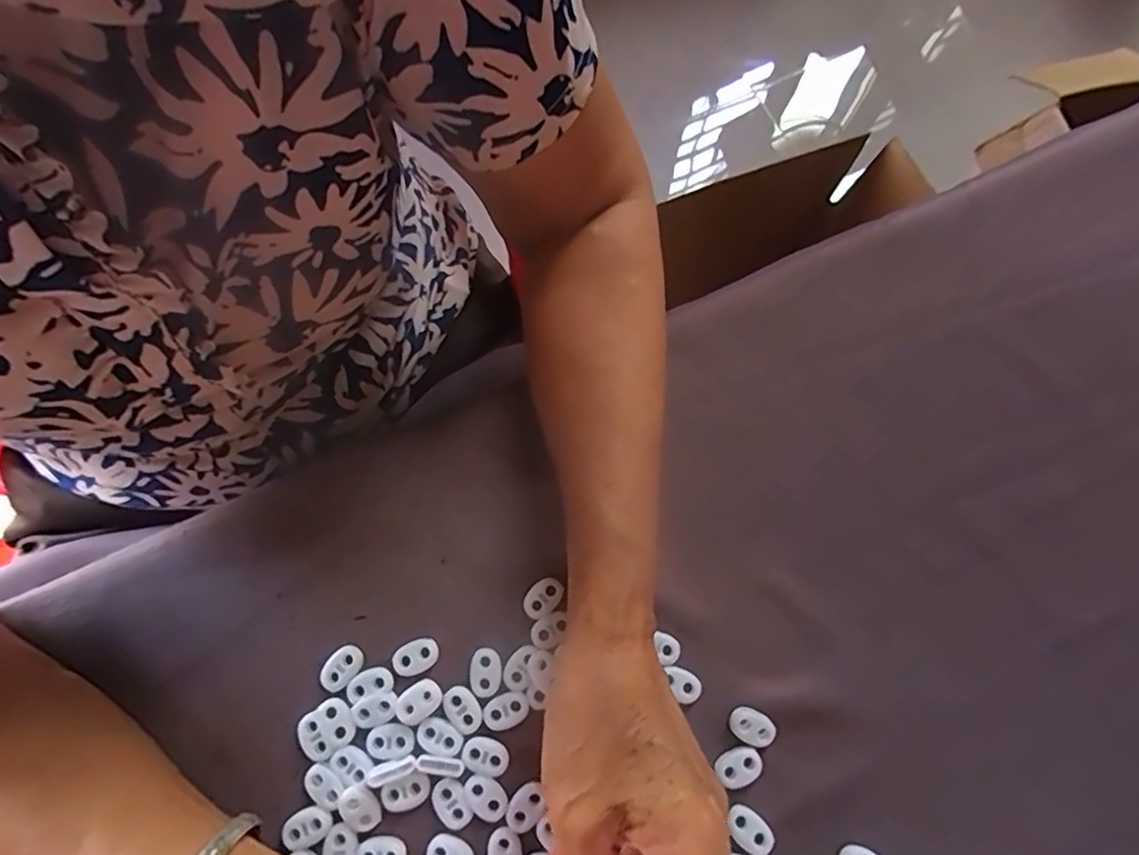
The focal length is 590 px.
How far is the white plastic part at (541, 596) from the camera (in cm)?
30.2
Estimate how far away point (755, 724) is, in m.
0.283
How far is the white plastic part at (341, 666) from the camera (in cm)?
29.2
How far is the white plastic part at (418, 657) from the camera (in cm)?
29.3
